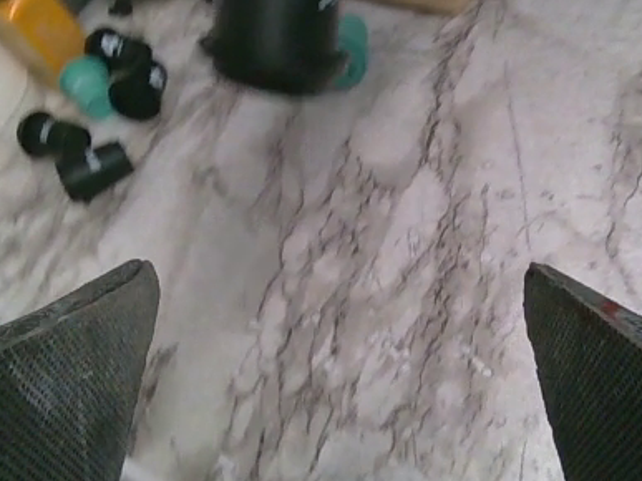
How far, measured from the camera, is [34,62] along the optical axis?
0.487m

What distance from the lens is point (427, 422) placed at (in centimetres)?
27.5

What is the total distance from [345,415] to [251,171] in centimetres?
16.7

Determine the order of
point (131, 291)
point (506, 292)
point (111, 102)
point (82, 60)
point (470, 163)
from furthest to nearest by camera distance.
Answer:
point (82, 60), point (111, 102), point (470, 163), point (506, 292), point (131, 291)

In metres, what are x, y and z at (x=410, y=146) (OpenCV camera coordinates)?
(0.050, -0.053, 0.360)

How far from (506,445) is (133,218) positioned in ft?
0.857

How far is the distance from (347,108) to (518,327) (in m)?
0.177

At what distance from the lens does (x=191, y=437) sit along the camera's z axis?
0.313 meters

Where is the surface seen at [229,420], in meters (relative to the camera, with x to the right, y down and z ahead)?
(-0.042, 0.084, 0.310)

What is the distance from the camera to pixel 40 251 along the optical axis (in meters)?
0.426

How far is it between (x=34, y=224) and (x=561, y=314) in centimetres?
39.9

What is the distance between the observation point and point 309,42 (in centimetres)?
14.2

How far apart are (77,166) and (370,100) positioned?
18.9 cm

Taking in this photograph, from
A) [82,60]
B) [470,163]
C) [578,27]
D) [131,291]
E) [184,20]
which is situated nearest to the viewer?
[131,291]

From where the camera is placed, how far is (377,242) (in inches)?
13.12

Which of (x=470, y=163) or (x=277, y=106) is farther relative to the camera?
(x=277, y=106)

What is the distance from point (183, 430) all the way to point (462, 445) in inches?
5.22

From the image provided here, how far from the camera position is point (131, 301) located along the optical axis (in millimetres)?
135

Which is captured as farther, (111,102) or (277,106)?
(111,102)

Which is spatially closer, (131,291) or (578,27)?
(131,291)

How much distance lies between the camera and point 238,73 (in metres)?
0.141

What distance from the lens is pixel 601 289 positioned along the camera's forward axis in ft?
0.913

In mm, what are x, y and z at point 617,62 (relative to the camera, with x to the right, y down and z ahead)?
(161, -97, 340)
